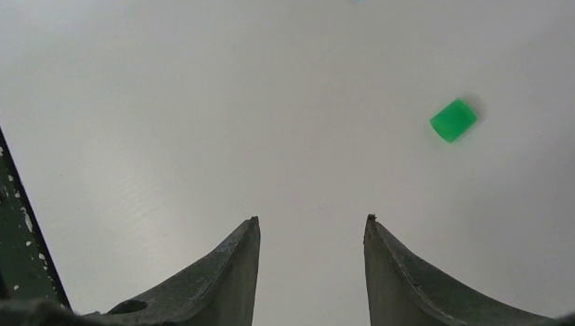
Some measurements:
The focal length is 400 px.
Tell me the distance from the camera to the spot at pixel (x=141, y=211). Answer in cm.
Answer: About 36.0 centimetres
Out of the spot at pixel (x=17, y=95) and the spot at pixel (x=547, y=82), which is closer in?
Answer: The spot at pixel (x=547, y=82)
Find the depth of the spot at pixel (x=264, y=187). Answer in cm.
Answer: About 34.9 centimetres
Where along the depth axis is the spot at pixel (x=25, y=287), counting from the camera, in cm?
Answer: About 35.8 centimetres
